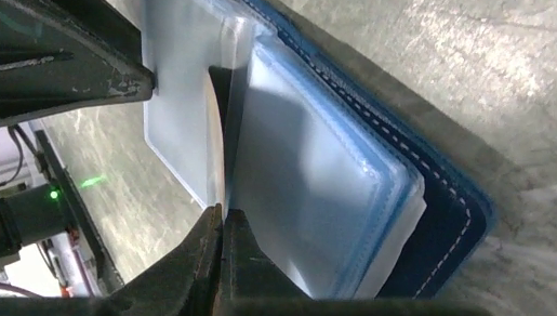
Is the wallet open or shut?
The wallet is open, with its clear plastic sleeves showing.
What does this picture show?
A black gripper is working at the clear plastic sleeves of a dark blue stitched wallet on a grey mottled surface.
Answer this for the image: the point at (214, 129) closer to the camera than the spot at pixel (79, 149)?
yes
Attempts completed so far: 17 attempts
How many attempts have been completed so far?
17 attempts
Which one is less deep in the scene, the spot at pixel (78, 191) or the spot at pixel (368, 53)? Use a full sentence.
Of the spot at pixel (78, 191) and the spot at pixel (368, 53), the one in front from the camera's view is the spot at pixel (368, 53).
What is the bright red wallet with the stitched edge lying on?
The wallet is dark blue, not red; it's on a grey speckled surface.
